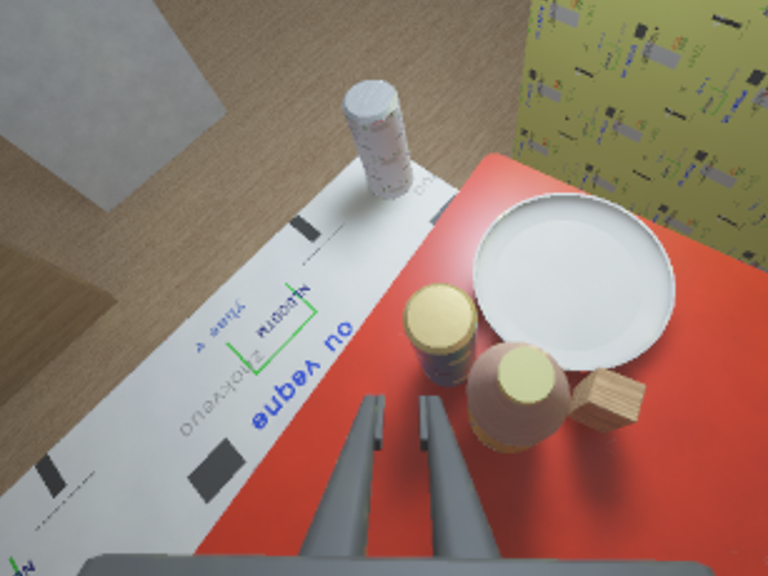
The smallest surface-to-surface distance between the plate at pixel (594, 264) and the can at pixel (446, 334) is 2 centimeters.
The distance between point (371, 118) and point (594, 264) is 26 centimeters.
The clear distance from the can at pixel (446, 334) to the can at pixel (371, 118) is 17 centimeters.
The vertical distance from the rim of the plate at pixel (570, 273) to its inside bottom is 2 centimeters.
